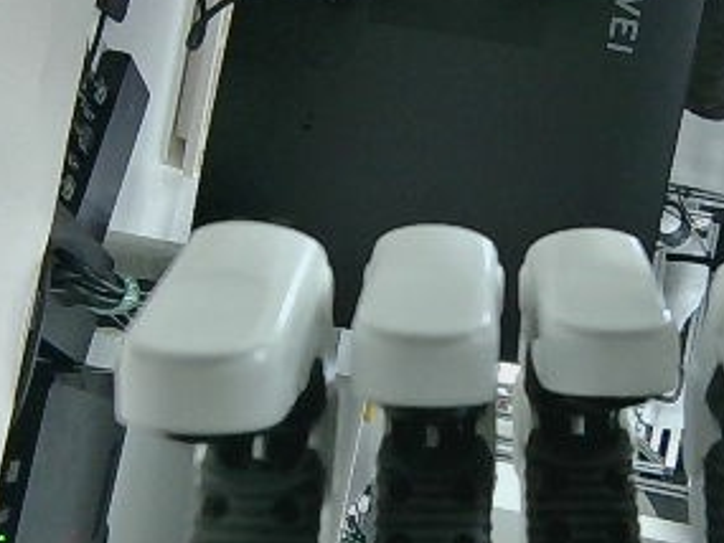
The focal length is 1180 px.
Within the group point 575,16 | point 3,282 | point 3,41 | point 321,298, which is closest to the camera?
point 321,298

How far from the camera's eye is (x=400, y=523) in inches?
6.55

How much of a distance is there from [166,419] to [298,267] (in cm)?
2.6

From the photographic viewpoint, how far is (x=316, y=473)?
154mm

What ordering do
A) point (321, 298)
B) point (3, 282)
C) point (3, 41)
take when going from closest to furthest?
point (321, 298) < point (3, 41) < point (3, 282)

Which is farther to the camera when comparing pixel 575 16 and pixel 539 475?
pixel 575 16

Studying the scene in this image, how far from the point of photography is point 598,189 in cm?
76.9

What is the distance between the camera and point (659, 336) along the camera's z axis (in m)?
0.157

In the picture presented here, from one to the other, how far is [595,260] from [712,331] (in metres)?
0.023

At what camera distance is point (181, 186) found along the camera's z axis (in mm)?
1140

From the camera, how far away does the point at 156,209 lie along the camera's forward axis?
1087mm

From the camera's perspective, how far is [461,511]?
0.167 meters

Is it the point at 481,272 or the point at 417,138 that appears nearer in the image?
the point at 481,272

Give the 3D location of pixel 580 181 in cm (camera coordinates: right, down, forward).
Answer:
(14.4, -6.0, 77.2)

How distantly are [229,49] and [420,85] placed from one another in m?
0.141

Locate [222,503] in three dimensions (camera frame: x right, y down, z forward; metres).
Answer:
(-0.017, 0.029, 0.150)

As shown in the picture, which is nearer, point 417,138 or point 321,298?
point 321,298

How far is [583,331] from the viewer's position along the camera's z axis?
15.9 cm

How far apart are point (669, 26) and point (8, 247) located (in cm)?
43.4

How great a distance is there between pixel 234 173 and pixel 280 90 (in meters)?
0.067

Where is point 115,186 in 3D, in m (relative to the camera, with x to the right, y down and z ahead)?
(-0.186, -0.065, 0.915)

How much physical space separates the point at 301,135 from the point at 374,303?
2.206 ft

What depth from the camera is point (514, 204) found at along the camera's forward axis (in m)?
0.782
